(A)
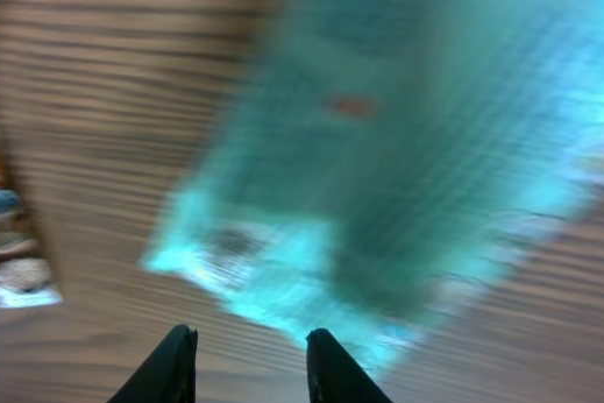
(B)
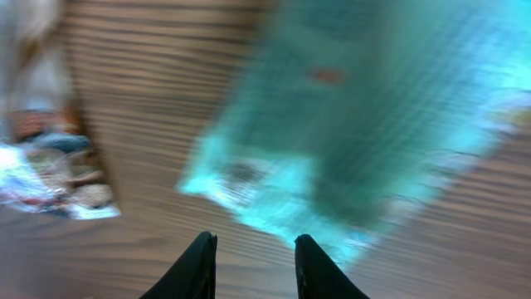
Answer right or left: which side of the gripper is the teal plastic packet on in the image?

right

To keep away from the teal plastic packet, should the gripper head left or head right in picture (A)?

left

